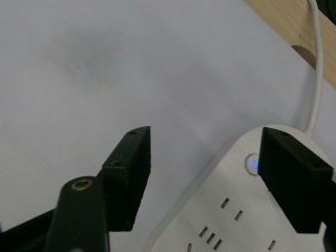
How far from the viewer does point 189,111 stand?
0.199 meters

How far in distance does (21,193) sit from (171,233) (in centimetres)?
11.1

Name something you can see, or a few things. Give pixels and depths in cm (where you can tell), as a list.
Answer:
- white power strip [233, 209]: 15.6 cm
- white cord [319, 67]

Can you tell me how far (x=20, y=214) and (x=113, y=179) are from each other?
0.136 m

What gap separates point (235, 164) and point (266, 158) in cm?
6.1

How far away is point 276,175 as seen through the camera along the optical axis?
91 millimetres

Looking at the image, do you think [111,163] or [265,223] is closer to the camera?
[111,163]

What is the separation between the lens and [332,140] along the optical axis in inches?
8.32

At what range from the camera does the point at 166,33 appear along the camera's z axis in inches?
8.41

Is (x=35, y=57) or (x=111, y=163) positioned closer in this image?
(x=111, y=163)

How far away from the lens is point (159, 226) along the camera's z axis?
0.565ft

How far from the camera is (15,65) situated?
189 mm

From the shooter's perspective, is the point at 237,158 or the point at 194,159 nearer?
the point at 237,158

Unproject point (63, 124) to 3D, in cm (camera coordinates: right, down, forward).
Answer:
(-8.1, -0.1, 18.3)

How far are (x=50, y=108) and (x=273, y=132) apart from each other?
0.538ft

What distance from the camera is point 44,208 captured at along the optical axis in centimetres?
16.9

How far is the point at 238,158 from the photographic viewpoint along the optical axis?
0.543 feet

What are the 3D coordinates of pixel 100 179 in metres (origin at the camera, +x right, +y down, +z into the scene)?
(-0.020, 0.016, 0.070)
